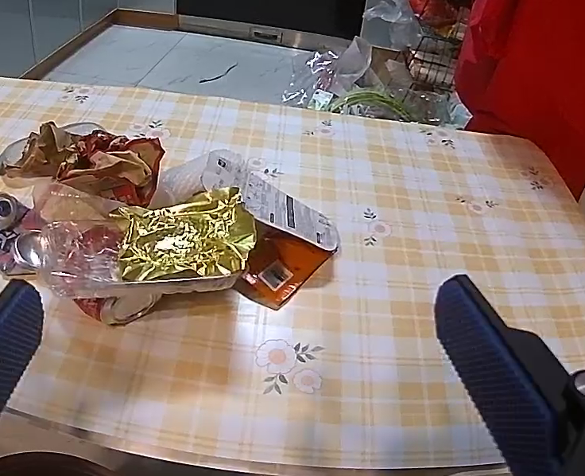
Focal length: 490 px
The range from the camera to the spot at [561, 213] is 69 centimetres.
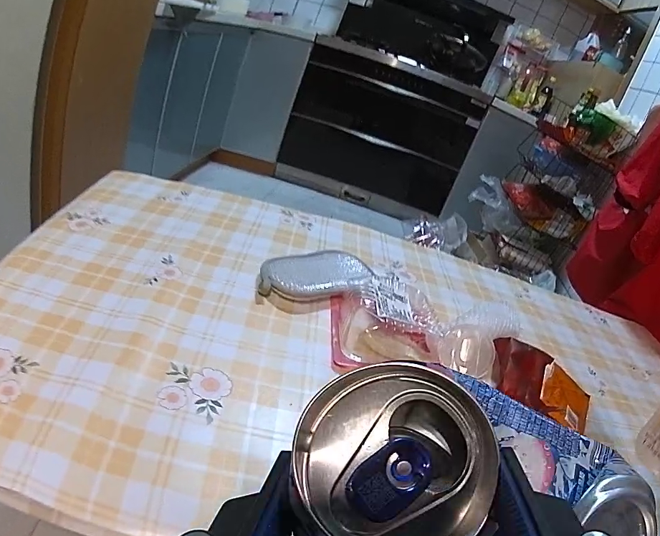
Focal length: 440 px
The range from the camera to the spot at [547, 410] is 44 centimetres.
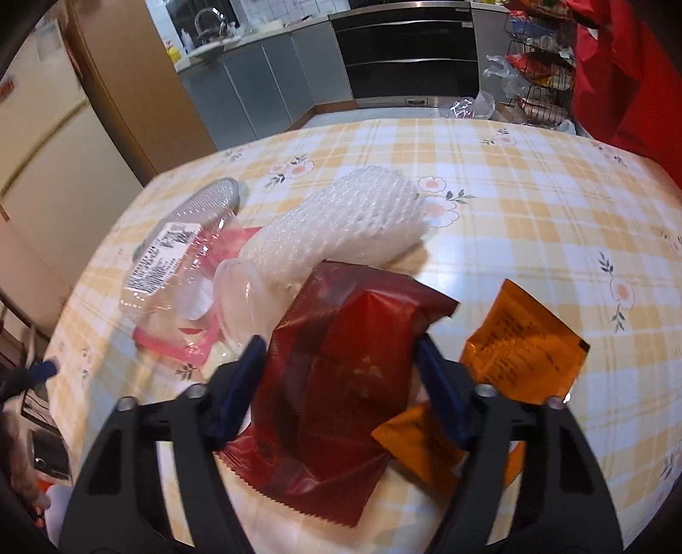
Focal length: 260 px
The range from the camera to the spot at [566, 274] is 14 centimetres.
